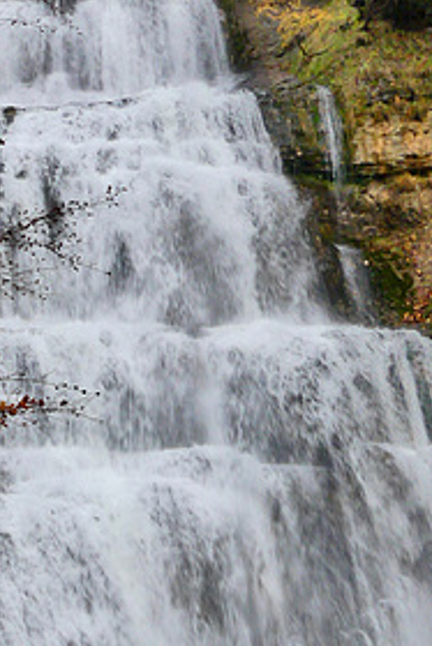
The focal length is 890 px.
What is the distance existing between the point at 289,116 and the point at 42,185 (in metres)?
5.14

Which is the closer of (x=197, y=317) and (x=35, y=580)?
(x=35, y=580)

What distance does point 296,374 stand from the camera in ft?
43.4

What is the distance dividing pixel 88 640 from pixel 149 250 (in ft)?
24.5

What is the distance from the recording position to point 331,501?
12.2 metres

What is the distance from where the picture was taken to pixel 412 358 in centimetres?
1422

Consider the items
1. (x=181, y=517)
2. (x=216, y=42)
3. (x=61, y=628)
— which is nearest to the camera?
(x=61, y=628)

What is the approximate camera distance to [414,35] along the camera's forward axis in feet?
61.8

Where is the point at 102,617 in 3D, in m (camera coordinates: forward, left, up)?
(9.44, 1.23, -3.24)

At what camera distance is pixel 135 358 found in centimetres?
1295

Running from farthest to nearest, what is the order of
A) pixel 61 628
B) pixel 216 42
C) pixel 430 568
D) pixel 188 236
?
pixel 216 42
pixel 188 236
pixel 430 568
pixel 61 628

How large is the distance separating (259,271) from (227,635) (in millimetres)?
7030

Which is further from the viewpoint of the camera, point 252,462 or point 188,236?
point 188,236

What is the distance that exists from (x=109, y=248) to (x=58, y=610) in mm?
7276

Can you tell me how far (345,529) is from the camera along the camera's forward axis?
12.1 metres

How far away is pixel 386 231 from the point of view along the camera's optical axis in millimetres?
16778

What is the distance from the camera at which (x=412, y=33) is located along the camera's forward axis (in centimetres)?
1898

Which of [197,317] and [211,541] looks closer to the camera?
[211,541]

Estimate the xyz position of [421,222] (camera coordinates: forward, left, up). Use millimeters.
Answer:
(16639, -3533, 1670)

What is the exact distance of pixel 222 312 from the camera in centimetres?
1516

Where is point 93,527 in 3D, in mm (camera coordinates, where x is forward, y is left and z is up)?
(9982, 1398, -2347)

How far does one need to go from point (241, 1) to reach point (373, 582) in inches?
590

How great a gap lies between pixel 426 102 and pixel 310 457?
7541mm
